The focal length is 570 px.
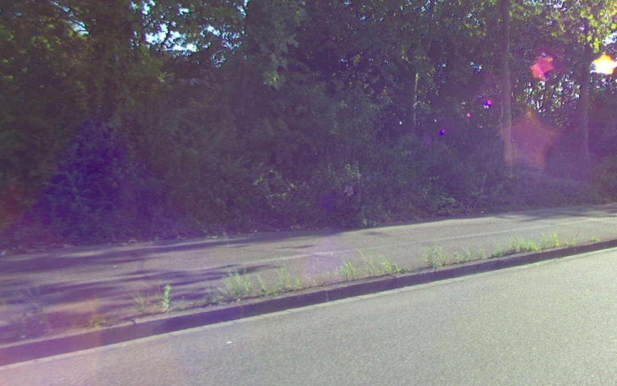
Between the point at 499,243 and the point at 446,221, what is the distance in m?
2.92

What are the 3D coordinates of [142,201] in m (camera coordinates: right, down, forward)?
(-2.68, 0.11, 9.87)

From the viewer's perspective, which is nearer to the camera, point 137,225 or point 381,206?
point 137,225

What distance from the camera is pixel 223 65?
12.0 m

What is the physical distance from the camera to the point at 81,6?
28.8 feet

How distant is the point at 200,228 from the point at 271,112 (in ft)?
10.9

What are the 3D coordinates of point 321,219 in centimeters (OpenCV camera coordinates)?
(26, 47, 1078)

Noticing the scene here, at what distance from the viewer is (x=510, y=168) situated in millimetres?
14568

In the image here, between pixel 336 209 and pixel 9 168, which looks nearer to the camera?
pixel 9 168

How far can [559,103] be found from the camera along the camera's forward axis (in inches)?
1752

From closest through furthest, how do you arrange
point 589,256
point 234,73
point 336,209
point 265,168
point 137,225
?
point 589,256
point 137,225
point 265,168
point 336,209
point 234,73

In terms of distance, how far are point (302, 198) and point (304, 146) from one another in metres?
1.34

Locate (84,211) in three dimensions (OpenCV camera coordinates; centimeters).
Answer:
(-326, 24, 900)

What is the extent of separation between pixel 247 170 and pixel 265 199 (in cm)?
95

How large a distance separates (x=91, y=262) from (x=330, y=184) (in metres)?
4.73

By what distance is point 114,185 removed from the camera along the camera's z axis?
9.72 meters

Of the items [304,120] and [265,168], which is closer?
[265,168]

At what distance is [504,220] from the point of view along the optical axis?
11.6 metres

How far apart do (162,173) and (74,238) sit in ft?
5.99

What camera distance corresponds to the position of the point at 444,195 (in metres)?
12.9

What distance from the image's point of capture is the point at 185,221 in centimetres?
959

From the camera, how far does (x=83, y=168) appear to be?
31.5ft

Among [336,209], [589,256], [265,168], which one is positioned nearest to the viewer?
[589,256]
